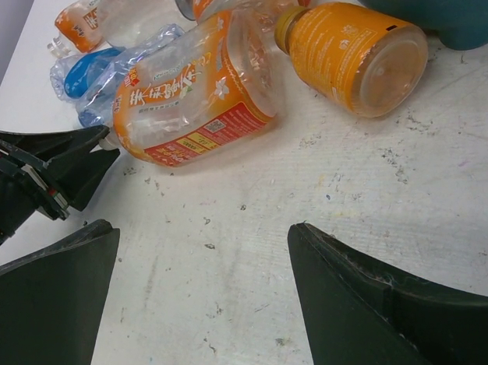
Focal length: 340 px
how far ahead along the gripper direction is the teal bin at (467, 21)
In centimetres, please. 13.0 cm.
How far does the orange bottle at (355, 48) sit to either side of the jaws in centimetres? Right by 9.5 cm.
Say whether the teal bin is left of the gripper. Answer yes or no. No.
How far away along the pointing direction is the orange bottle at (355, 48) from the gripper fingertips in centimetres? 11.9 cm.
